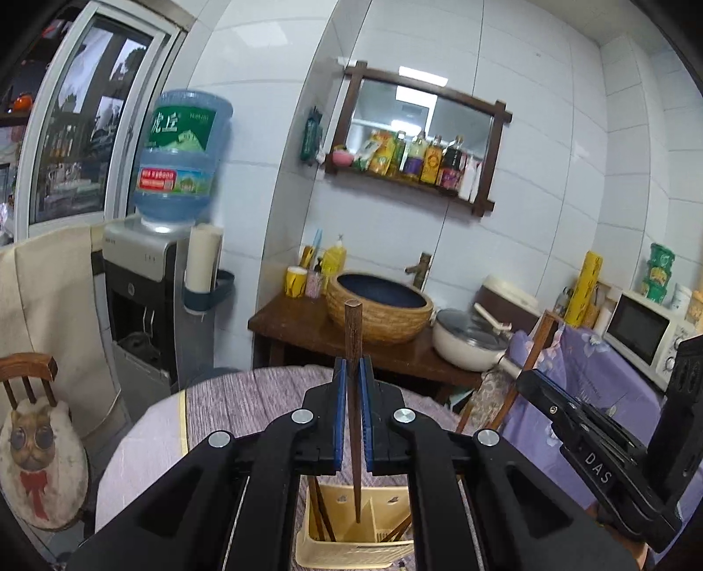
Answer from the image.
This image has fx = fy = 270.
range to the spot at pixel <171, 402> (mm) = 396
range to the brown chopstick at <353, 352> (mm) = 120
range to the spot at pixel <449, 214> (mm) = 1077
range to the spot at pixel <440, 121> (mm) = 956
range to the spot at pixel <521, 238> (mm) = 1060
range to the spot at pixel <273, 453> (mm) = 63
